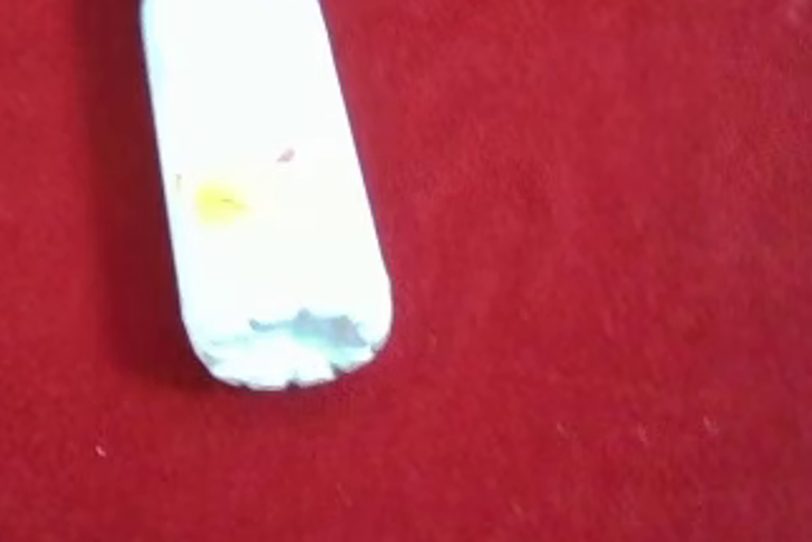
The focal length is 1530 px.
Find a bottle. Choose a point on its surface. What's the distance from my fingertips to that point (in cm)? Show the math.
Where the fingertips would meet: pixel (289, 520), depth ≈ 12.0 cm
Bottle: pixel (271, 223), depth ≈ 35.8 cm
Forward = object depth - fingertip depth = 35.8 - 12.0 = 23.8 cm
Right of the fingertips ≈ 0.3 cm
Down from the fingertips ≈ -1.4 cm
Distance = √(forward² + right² + down²) = √(23.8² + 0.3² + (-1.4)²) = 23.8 cm
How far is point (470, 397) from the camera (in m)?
0.382
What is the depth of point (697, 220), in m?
0.410
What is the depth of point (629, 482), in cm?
37.1
